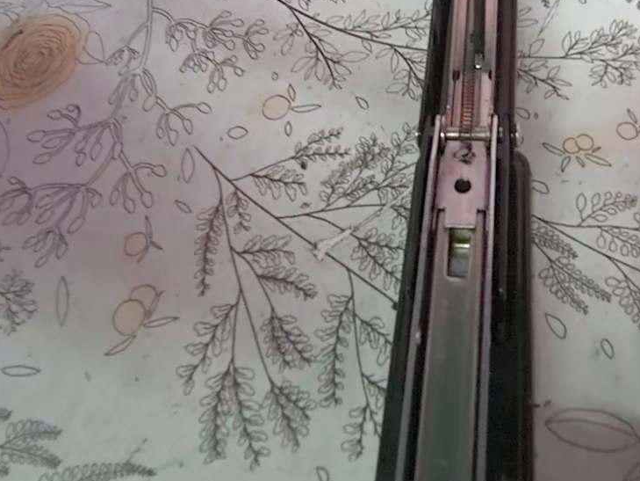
Taking depth into account, what's the distance between the stapler at x=476, y=35 and the point at x=239, y=397 (millimeters)? -> roughly 106 mm
How far off is the point at x=39, y=185 from the point at x=255, y=301 (millimeters)? -> Just about 84 mm.
What distance is the point at x=137, y=334 from the camera at (millimeters)? -> It's about 177 mm away.
How far is the point at x=239, y=397 from where the picture was taken (millimeters)? -> 161 mm.
Which is further into the scene, the stapler at x=476, y=35 or the point at x=39, y=185? -> The point at x=39, y=185.
